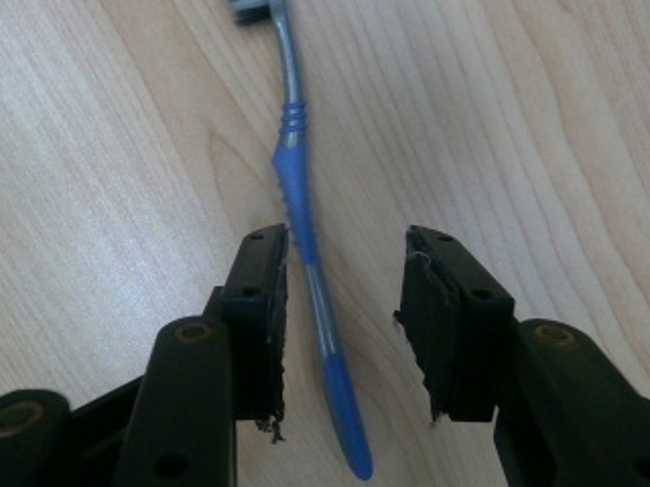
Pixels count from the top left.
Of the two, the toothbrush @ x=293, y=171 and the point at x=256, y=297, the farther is the toothbrush @ x=293, y=171.
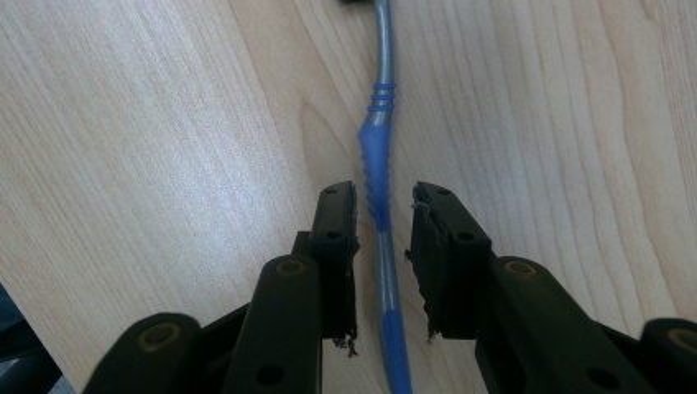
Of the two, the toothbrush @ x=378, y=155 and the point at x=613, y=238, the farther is the point at x=613, y=238.
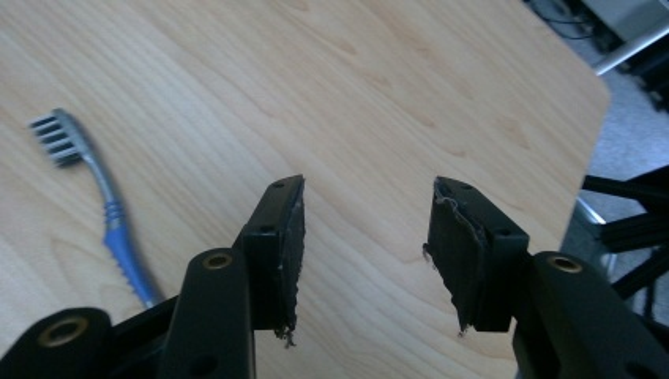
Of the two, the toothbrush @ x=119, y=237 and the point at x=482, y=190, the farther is the point at x=482, y=190.
